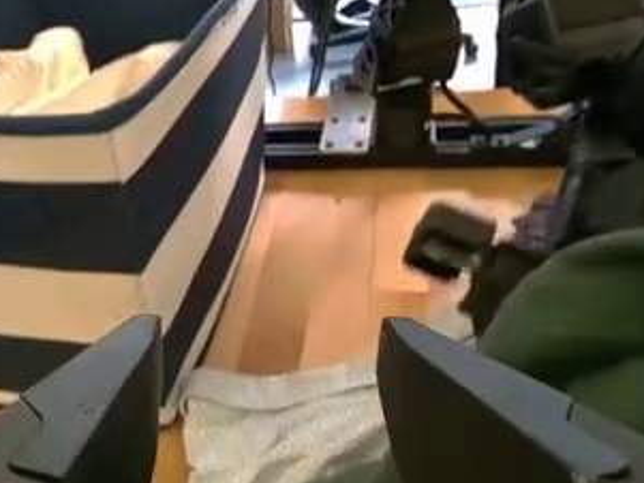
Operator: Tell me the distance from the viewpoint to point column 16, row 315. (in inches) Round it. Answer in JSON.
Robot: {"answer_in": 16}
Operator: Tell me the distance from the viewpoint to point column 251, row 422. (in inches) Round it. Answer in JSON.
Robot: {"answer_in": 18}
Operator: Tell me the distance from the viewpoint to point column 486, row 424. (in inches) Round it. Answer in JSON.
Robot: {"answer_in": 3}
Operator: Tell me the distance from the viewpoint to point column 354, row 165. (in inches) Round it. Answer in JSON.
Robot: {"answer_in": 30}
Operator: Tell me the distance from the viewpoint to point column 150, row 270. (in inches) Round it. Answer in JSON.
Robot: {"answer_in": 15}
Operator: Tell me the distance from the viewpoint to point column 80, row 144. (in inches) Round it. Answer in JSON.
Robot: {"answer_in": 12}
